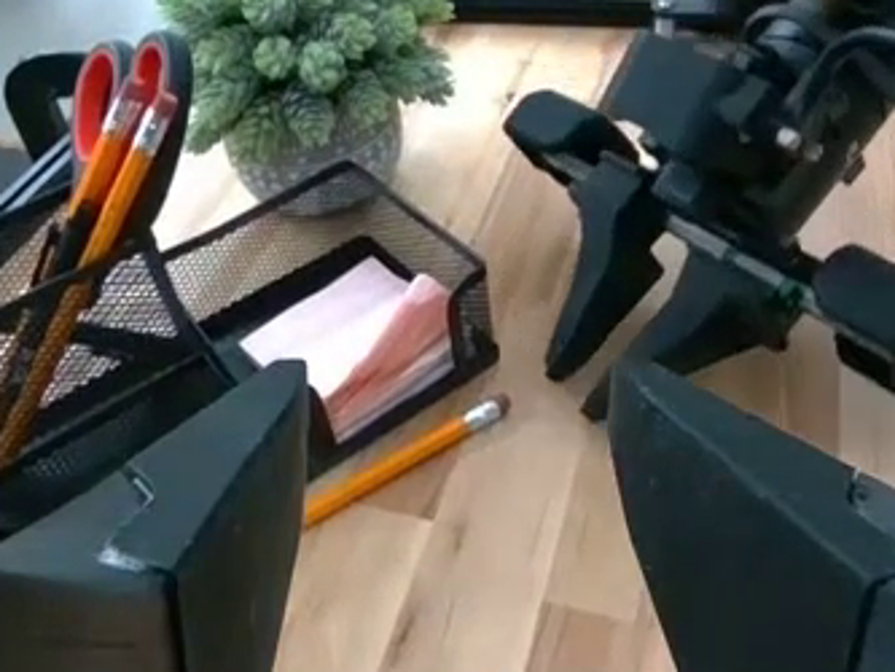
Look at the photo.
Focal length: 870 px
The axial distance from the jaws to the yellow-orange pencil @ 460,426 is 20.2cm.
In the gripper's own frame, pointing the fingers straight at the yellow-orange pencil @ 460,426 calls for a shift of 1.4cm right and 12.4cm down.
